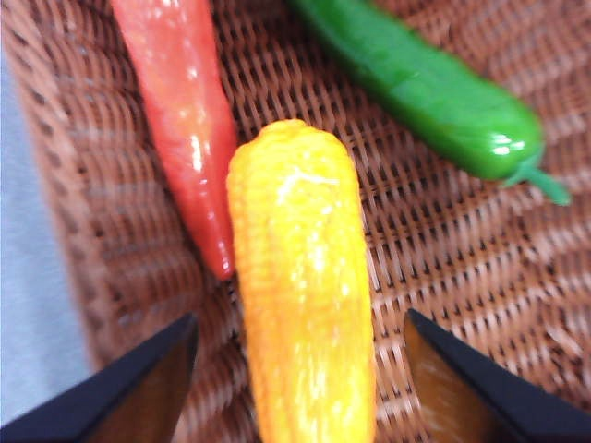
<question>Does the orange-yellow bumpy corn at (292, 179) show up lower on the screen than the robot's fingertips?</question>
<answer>No.</answer>
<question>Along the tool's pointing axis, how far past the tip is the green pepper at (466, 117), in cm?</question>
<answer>About 5.2 centimetres.</answer>
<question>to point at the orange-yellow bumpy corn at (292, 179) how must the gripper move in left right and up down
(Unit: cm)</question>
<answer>0.4 centimetres to the left / 3.7 centimetres up.</answer>
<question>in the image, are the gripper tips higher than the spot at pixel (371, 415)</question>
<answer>Yes.</answer>
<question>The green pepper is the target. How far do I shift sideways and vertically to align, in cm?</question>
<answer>5.9 centimetres to the right / 5.3 centimetres up.</answer>
